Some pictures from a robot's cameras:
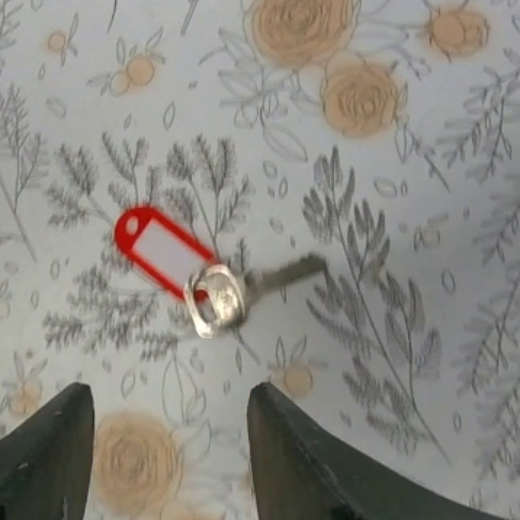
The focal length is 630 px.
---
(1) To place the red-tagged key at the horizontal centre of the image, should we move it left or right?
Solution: Right.
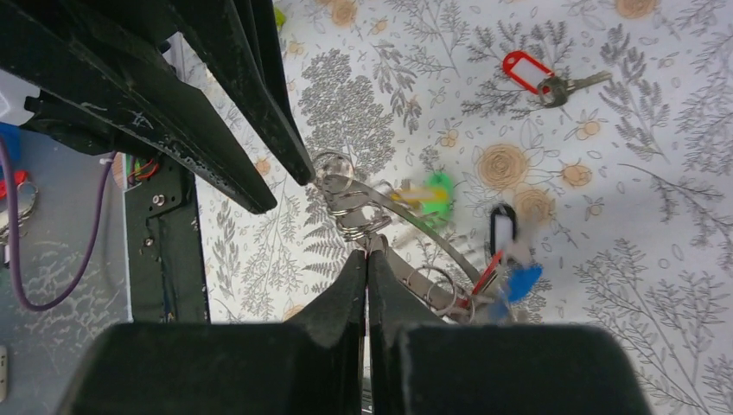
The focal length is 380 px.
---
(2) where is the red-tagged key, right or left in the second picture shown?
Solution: Right.
